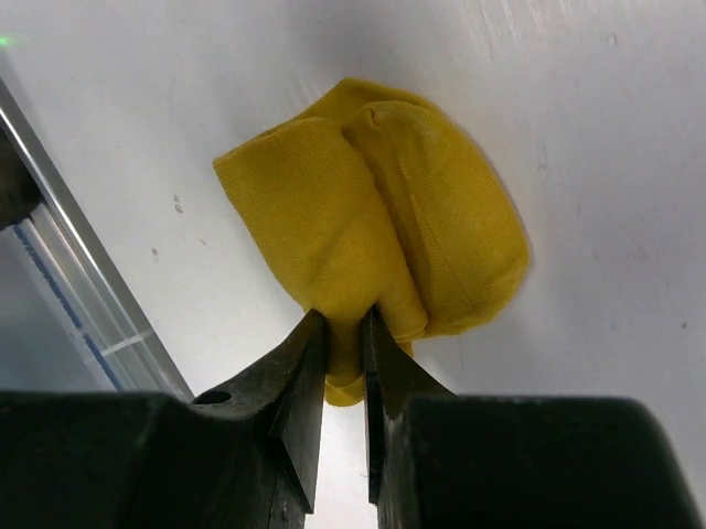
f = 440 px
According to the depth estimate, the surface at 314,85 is 14.4 cm from the camera.
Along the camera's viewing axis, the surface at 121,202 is 22.6 cm out.
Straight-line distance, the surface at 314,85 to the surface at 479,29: 5.6 cm.
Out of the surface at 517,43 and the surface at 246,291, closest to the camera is the surface at 517,43.
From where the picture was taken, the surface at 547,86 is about 11.2 cm away.
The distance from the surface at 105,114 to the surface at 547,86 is 19.5 cm.
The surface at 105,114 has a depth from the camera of 20.3 cm.
